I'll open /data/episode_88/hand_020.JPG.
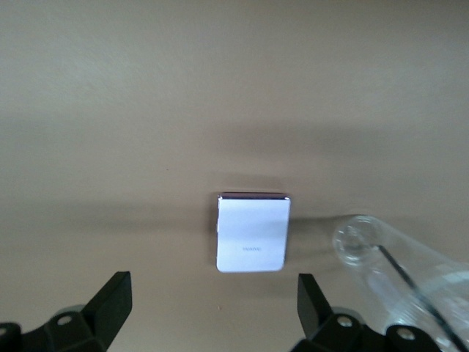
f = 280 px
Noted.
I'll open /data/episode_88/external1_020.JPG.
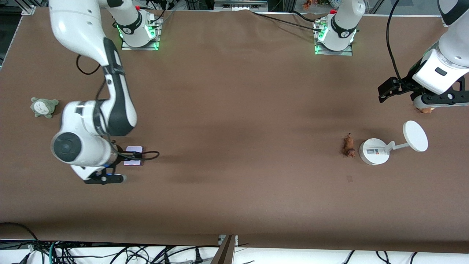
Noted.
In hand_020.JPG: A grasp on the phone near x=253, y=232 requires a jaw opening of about 77 mm.
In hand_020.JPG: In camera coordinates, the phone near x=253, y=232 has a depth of 305 mm.
